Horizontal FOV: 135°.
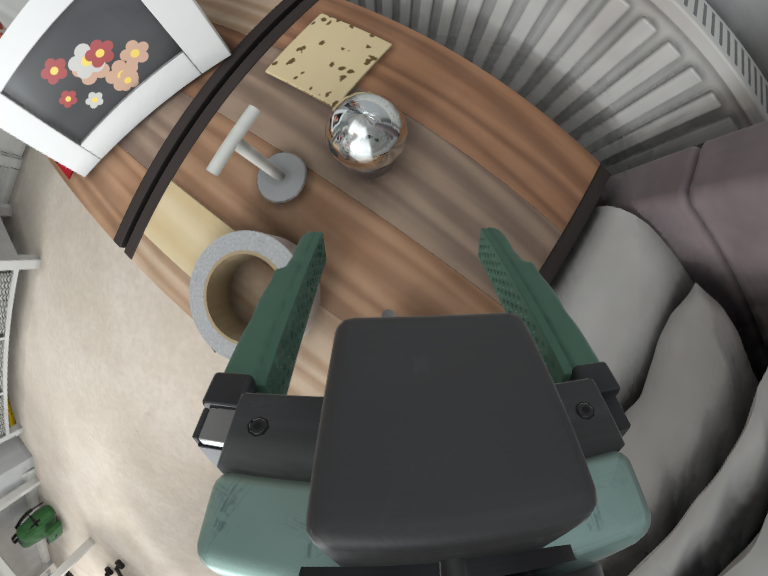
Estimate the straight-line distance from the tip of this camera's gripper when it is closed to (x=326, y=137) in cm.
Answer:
12.2

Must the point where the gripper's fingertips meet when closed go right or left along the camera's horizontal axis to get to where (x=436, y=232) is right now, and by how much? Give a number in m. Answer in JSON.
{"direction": "right", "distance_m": 0.039}

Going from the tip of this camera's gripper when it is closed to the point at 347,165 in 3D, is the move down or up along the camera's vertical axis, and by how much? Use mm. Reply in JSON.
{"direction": "up", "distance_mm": 72}

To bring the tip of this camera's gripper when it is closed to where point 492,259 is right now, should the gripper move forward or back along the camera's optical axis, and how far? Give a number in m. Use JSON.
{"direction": "back", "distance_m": 0.023}

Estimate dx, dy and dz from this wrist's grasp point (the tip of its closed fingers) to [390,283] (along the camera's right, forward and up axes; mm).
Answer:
(-4, 134, -19)

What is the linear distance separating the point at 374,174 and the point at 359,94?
3.20 inches

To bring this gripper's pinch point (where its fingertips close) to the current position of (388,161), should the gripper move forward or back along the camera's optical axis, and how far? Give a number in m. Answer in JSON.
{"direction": "forward", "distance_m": 0.070}

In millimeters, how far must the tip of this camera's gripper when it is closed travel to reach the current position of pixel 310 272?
55

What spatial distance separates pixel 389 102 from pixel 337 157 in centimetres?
5.8

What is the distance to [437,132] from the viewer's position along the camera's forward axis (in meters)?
0.288

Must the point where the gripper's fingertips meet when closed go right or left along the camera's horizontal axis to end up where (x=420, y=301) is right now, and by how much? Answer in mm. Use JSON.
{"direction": "right", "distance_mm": 24}

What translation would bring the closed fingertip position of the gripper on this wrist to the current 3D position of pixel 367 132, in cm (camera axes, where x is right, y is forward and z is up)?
(-2.1, 4.2, 8.5)

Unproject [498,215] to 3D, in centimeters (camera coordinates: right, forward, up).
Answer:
(11.0, 29.4, 7.0)

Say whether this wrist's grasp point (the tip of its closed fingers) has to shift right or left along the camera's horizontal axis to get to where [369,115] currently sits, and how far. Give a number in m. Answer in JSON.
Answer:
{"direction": "left", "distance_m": 0.020}

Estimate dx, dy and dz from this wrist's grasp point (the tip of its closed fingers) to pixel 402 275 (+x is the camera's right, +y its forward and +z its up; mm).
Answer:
(7, 133, -12)

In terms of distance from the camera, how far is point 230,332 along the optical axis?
0.269 metres

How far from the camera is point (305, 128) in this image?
0.290 metres

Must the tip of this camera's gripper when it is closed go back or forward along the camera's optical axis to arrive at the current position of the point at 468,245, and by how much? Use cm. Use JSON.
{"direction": "forward", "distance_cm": 13.0}

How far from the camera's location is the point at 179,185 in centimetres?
29.7

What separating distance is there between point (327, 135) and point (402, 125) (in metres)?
0.057
